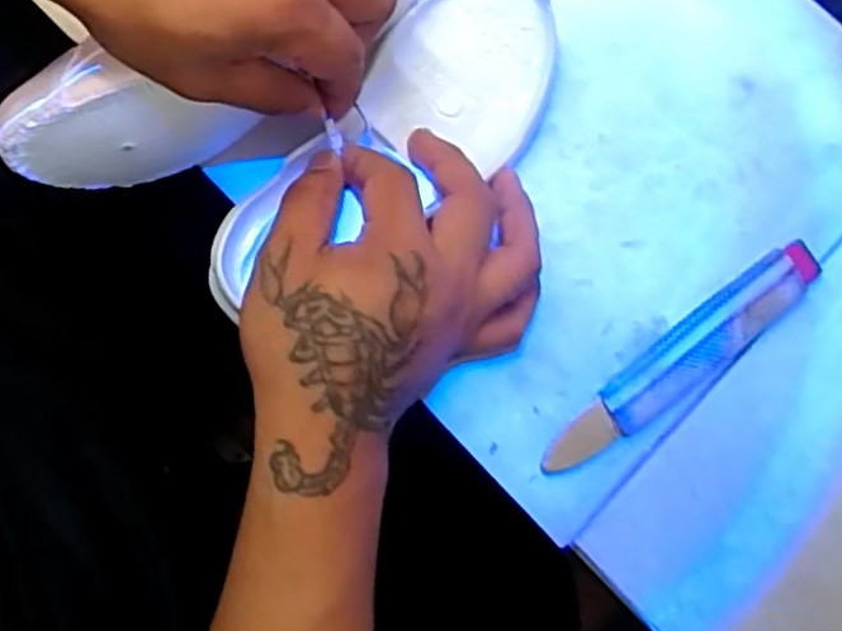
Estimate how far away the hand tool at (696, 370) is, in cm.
38.8
